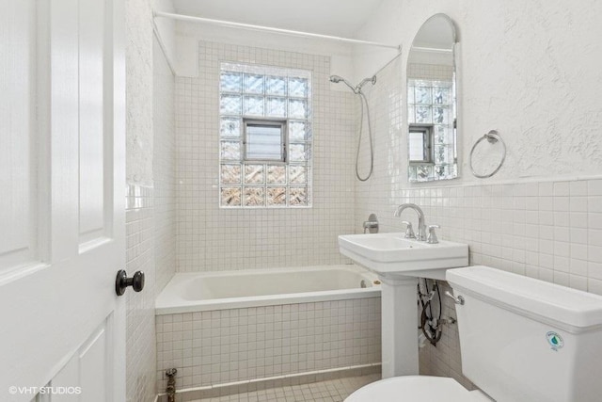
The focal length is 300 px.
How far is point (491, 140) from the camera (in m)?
1.31
